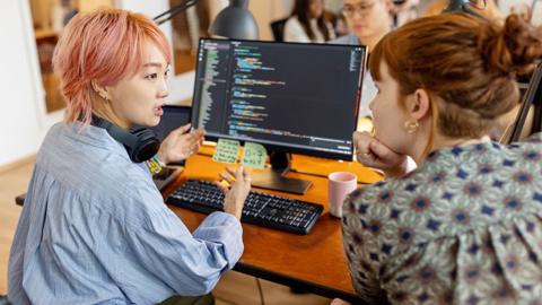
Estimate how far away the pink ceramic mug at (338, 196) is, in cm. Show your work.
Endpoints: (340, 171), (341, 217)
Real size ≈ 12.2 cm
Apparent size = √((341 − 340)² + (217 − 171)²) = 46 px
Focal length ≈ 520 px
Depth = focal length × real size ÷ apparent size = 520 × 12.2 ÷ 46 = 137.9 cm
